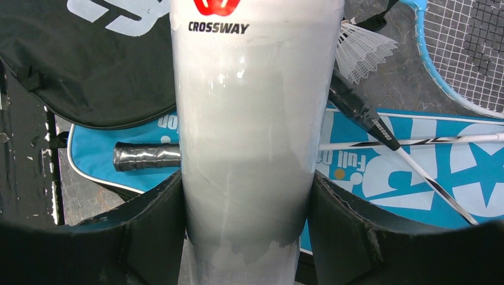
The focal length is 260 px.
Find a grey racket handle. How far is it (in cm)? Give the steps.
Position in the image: (145, 155)
Edges: (146, 143), (146, 168)
Apparent size = 168 − 143 = 25 px
Real size ≈ 2.4 cm
Depth = focal length × real size ÷ apparent size = 260 × 2.4 ÷ 25 = 25.0 cm
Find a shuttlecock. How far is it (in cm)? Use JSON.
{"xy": [364, 47], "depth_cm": 24.4}
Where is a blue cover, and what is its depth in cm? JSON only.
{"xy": [369, 171], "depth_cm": 27.4}
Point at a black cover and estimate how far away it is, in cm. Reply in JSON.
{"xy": [93, 66], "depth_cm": 24.7}
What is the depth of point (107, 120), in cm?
24.8
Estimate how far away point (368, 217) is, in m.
0.076
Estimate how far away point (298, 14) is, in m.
0.075
